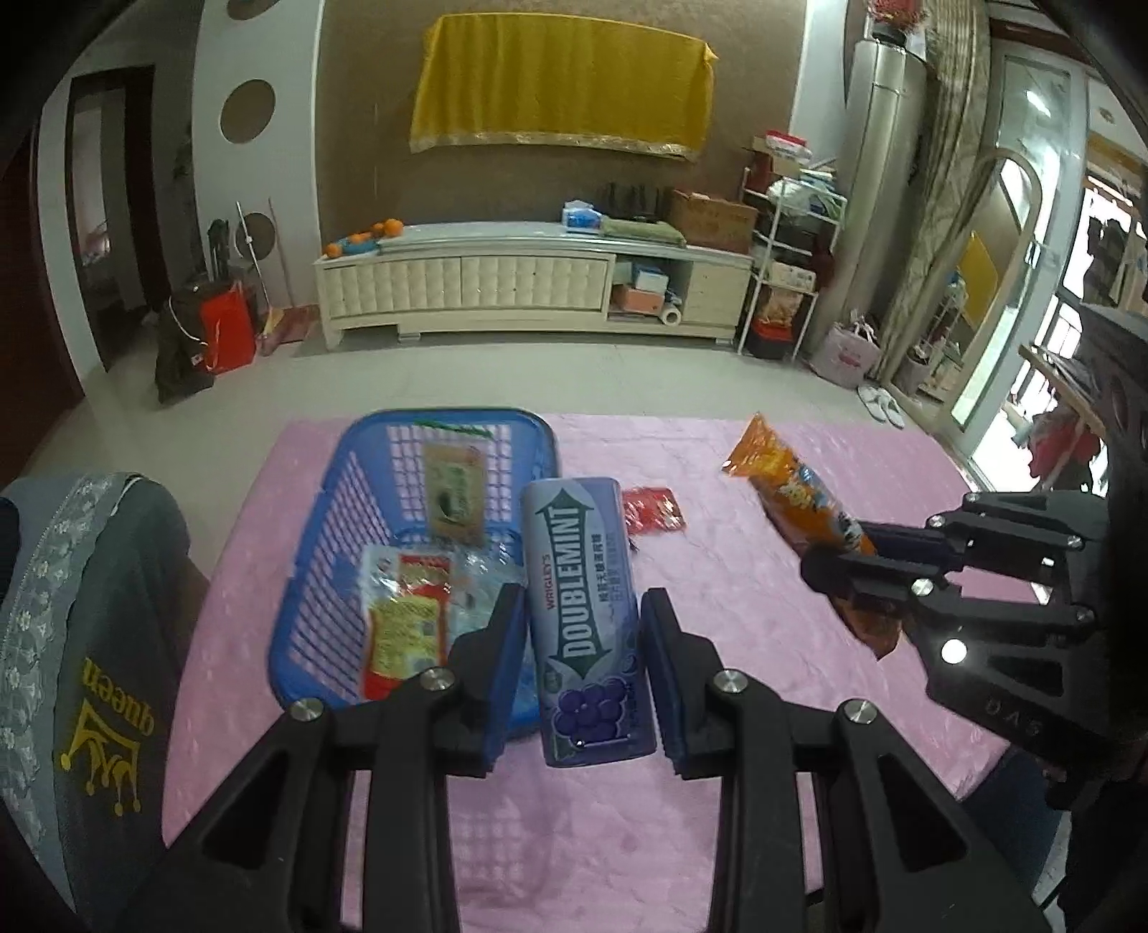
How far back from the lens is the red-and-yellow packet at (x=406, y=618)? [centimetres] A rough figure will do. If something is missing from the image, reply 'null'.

33 cm

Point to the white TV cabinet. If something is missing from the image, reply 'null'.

(x=532, y=288)

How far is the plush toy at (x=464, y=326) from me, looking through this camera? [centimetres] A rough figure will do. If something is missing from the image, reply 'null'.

null

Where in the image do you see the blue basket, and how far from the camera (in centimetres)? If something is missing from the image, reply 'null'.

(x=316, y=575), 25 cm

